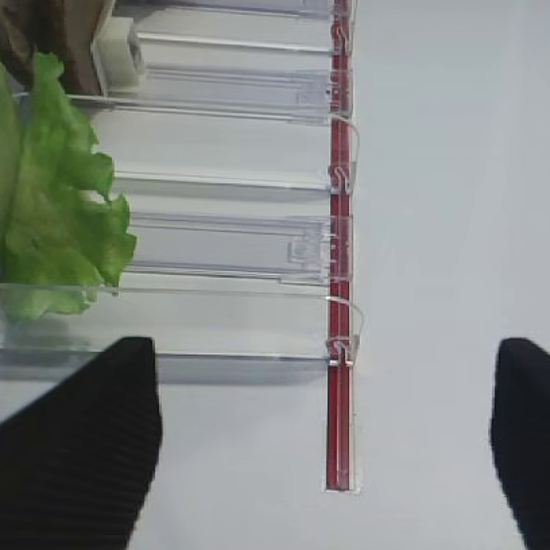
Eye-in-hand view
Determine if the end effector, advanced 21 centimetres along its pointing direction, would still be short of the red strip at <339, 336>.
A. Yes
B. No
B.
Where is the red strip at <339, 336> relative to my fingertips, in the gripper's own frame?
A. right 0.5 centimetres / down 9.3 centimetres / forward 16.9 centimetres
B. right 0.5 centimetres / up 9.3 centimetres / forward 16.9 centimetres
A.
